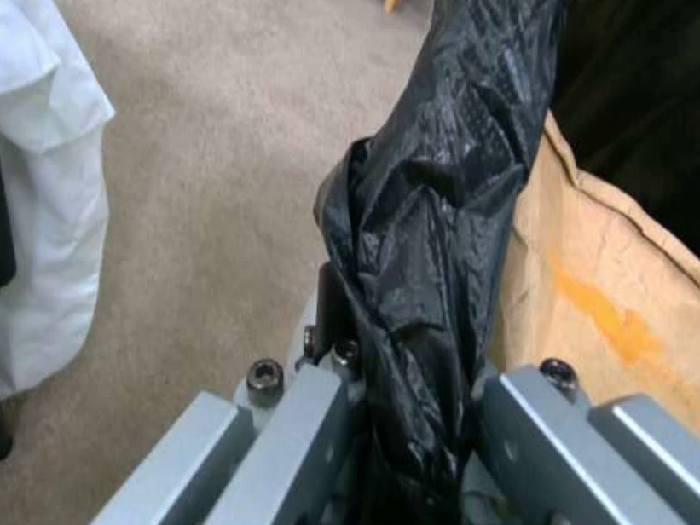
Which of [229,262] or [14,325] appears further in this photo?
[229,262]

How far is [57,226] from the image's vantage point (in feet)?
1.03

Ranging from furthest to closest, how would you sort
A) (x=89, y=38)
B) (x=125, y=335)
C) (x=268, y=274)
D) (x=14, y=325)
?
1. (x=89, y=38)
2. (x=268, y=274)
3. (x=125, y=335)
4. (x=14, y=325)

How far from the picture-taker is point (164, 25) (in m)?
0.85

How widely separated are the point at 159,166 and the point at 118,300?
0.20 meters

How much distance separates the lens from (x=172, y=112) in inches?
28.74

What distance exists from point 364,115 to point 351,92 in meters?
0.07

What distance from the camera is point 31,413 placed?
1.397 feet

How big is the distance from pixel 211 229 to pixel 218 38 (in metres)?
0.43

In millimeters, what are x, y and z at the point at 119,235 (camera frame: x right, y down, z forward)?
(-319, -28, 568)

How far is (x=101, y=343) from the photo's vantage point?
0.49 m

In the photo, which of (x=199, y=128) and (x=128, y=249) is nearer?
(x=128, y=249)

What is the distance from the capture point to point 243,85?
0.86 metres

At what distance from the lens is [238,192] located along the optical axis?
2.303ft

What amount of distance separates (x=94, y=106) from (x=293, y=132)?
0.57 meters

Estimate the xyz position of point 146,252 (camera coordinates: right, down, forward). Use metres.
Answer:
(-0.284, -0.011, 0.573)

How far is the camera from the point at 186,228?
0.62 meters

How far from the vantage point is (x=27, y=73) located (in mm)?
179

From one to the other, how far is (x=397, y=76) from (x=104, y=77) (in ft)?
2.47

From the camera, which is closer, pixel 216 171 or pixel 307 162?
pixel 216 171

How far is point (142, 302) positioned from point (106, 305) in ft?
0.14

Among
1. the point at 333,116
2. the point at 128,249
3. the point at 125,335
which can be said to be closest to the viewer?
the point at 125,335

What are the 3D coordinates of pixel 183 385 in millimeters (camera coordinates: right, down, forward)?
(-203, 113, 506)
